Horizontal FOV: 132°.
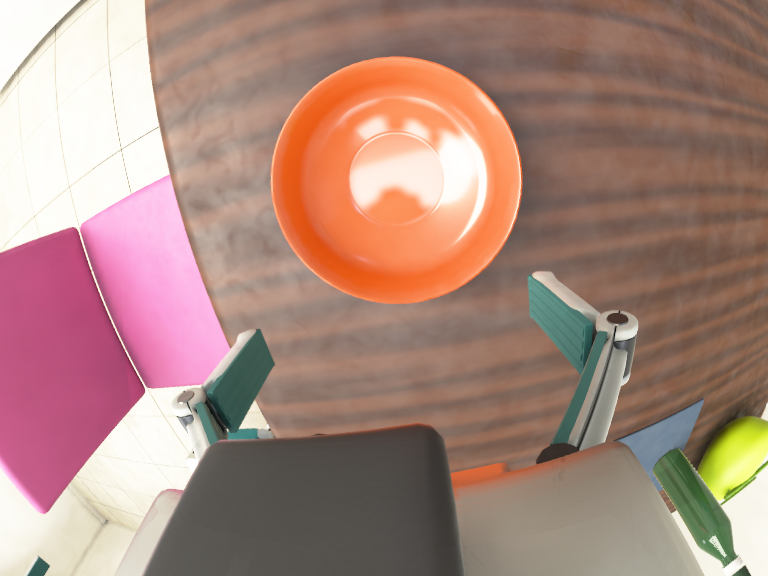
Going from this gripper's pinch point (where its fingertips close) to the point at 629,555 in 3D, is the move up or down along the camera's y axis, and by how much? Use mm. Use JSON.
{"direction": "down", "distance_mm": 16}

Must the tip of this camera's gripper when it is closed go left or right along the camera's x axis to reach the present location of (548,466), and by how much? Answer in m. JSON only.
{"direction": "right", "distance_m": 0.021}

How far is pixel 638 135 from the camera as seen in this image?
0.815 ft

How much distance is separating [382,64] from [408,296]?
0.591 ft

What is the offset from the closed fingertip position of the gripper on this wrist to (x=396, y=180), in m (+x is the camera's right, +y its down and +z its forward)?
(0.005, -0.109, 0.101)

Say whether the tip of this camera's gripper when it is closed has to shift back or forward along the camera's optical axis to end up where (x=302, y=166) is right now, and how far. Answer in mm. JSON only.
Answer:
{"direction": "forward", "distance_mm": 83}

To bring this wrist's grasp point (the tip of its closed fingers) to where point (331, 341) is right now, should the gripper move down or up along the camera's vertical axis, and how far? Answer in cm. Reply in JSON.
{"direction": "down", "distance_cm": 3.7}

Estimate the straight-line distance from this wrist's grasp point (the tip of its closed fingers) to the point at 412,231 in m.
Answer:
0.134

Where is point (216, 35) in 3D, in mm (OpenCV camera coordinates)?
(-162, -244, 228)

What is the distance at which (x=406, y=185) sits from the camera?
27.4cm

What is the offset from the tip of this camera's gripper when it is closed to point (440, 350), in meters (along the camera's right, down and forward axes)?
(0.053, 0.046, 0.165)

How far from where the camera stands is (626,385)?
35.4 centimetres

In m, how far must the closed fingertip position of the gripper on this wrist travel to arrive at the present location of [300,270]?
0.166

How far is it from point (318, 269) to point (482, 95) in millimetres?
182

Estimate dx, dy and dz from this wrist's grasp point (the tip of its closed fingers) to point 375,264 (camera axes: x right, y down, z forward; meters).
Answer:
(-0.013, -0.038, 0.115)

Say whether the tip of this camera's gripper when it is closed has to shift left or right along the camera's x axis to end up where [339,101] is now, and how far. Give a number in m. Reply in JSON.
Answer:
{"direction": "left", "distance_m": 0.040}

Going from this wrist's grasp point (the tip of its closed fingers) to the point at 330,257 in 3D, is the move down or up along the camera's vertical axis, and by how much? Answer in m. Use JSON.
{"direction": "up", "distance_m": 0.043}

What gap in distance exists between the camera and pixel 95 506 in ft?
7.013

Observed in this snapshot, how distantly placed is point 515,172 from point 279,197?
180 millimetres

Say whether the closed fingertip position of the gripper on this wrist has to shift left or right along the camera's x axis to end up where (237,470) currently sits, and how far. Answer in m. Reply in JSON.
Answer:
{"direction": "left", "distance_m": 0.022}
